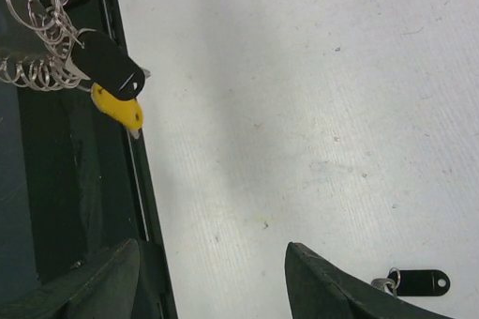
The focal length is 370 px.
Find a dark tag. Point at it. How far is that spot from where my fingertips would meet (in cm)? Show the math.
Where the fingertips would meet: at (210, 251), depth ≈ 14.9 cm
Dark tag: at (417, 283), depth ≈ 30.7 cm
Ahead = object depth - fingertip depth = 30.7 - 14.9 = 15.8 cm
Right of the fingertips ≈ 17.0 cm
Down from the fingertips ≈ 4.7 cm
Distance = sqrt(ahead^2 + right^2 + down^2) = sqrt(15.8^2 + 17.0^2 + 4.7^2) = 23.7 cm
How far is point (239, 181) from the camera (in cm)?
36.9
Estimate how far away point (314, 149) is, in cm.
35.4
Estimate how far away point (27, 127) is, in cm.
45.6
